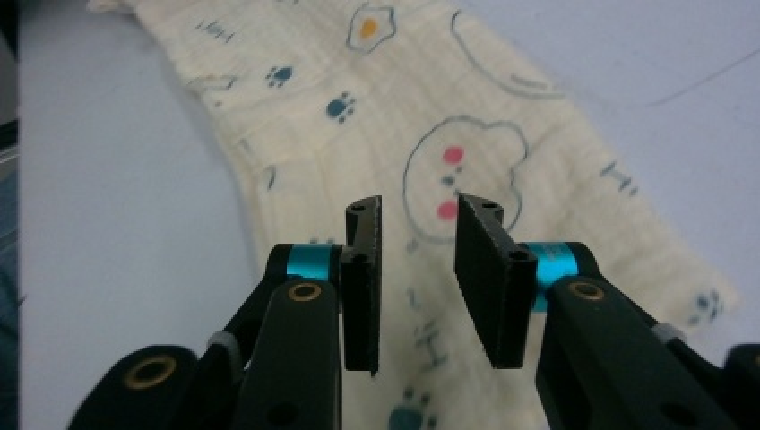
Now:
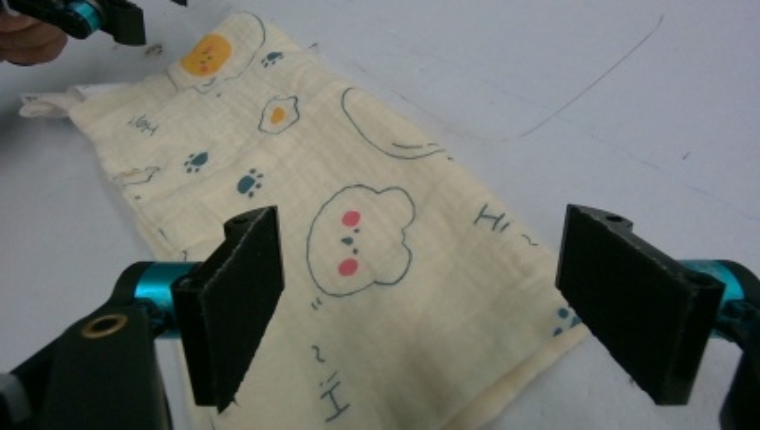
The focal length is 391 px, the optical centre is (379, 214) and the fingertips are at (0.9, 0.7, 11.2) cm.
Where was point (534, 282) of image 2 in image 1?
[668, 256]
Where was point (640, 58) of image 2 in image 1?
out of view
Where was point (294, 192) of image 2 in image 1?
[390, 122]
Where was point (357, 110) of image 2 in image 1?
[470, 34]
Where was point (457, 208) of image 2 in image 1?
[583, 154]
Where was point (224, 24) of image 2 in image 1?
out of view
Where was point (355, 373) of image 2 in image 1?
[454, 325]
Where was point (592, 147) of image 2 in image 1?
[734, 130]
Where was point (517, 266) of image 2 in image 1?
[649, 231]
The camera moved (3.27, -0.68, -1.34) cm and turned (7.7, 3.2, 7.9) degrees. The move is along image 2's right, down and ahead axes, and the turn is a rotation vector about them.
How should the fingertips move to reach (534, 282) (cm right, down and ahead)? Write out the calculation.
In image 1: (668, 256)
Lens distortion: small
Corrected for the turn = (668, 256) rotated by (-7.7, -3.2, -7.9) degrees = (646, 269)
Disparity in x = 646 - 534 = 112 px
Pixels from centre = 646 - 379 = 267 px
Depth = (focal length * move right - pixels from centre * move ahead) / disparity = (391 * 3.27 - 267 * (-1.34)) / 112 = (1278.57 - (-357.78)) / 112 = 1636.35 / 112 = 14.6 cm
Right of the camera = (x - centre x) * depth / focal length = (534 - 379) * 14.6 / 391 = 5.8 cm
Down from the camera = (y - centre y) * depth / focal length = (282 - 214) * 14.6 / 391 = 2.5 cm
From the fingertips = (right, down, depth) - fingertips = (5.8, 2.5, 14.6) - (0.9, 0.7, 11.2) = (4.9, 1.8, 3.4) cm
Between the fingers? no
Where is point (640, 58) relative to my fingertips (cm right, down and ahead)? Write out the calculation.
In image 1: out of view, so can't triangulate
Depth by eye ~ 19.5 cm
Right of the camera ~ 13.2 cm
Down from the camera ~ -7.9 cm
From the fingertips = (right, down, depth) - fingertips = (13.2, -7.9, 19.5) - (0.9, 0.7, 11.2) = (12.3, -8.6, 8.3) cm
Between the fingers? no
